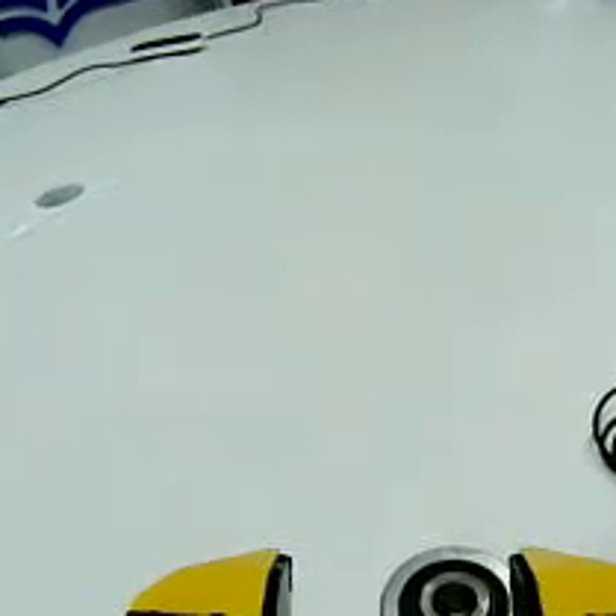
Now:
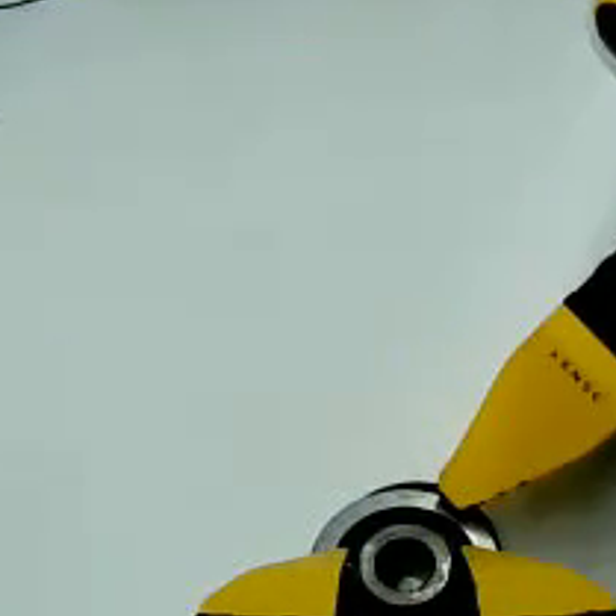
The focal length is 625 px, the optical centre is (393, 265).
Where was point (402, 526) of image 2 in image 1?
[454, 573]
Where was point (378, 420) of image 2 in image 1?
[451, 490]
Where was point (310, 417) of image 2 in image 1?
[396, 483]
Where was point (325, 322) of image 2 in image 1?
[413, 406]
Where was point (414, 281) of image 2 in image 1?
[489, 376]
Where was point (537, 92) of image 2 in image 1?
[610, 203]
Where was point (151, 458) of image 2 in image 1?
[261, 505]
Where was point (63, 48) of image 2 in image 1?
[172, 117]
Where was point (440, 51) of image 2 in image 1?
[525, 156]
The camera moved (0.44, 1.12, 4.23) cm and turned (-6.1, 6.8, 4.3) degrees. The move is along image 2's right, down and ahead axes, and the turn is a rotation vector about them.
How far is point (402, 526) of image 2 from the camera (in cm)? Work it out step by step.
Match in image 1: (454, 573)
Lens distortion: too large to triangulate
Depth by eye ≈ 12.8 cm
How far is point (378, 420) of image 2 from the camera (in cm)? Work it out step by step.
Match in image 1: (451, 490)
Lens distortion: too large to triangulate
Depth by eye ≈ 17.6 cm
